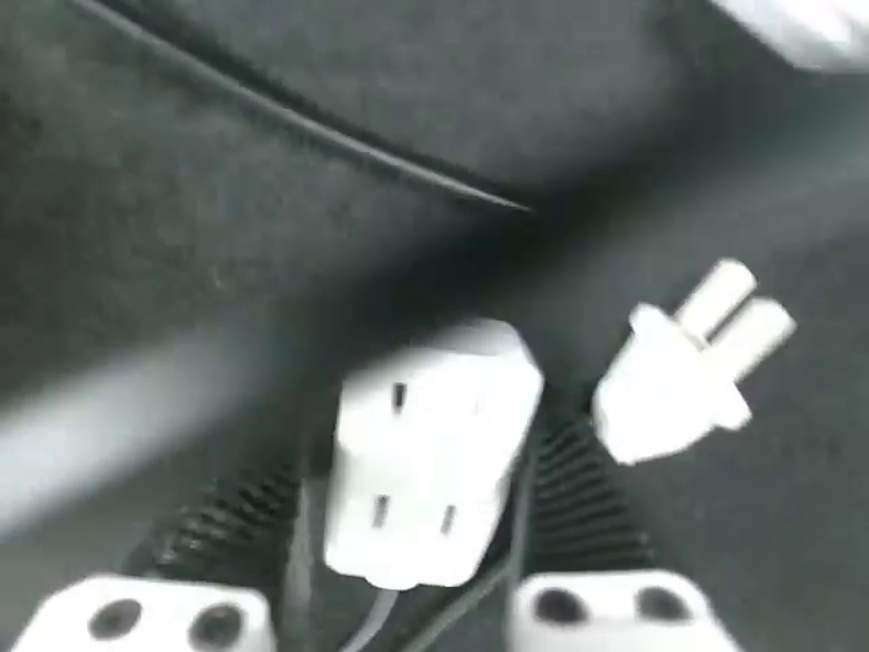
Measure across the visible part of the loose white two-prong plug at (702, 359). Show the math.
True size: about 3.8 cm
Endpoints: (594, 418), (787, 313)
Apparent size = sqrt((787 - 594)^2 + (418 - 313)^2) = 220 px
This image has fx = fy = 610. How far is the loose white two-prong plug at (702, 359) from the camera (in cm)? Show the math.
Distance = focal length * true size / apparent size = 610 * 3.8 / 220 = 10.5 cm
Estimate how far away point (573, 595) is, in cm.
8.0
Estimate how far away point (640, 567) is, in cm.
8.5
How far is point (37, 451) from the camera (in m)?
0.12
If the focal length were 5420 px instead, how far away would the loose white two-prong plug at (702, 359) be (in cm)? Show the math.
Distance = focal length * true size / apparent size = 5420 * 3.8 / 220 = 93.6 cm
